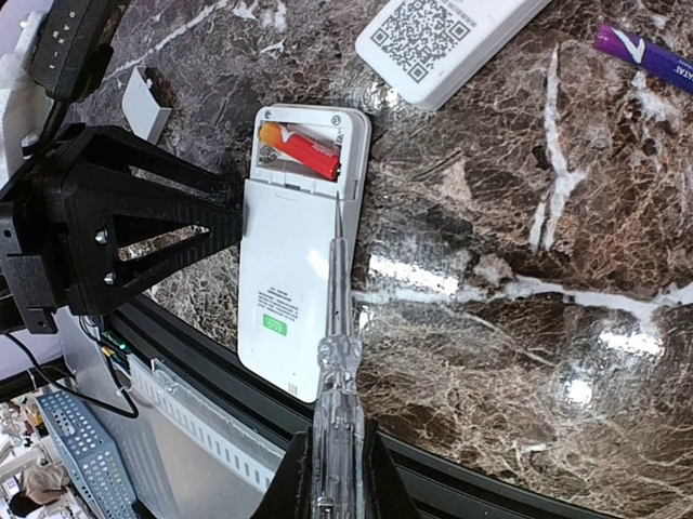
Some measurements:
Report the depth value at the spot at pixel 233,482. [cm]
27.3 centimetres.
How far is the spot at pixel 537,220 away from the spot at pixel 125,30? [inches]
12.7 inches.
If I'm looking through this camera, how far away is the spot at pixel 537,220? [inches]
4.5 inches.
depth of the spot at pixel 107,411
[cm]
45.0 centimetres.
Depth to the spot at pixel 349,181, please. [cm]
14.0 centimetres.
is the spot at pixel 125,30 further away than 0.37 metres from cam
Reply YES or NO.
NO.
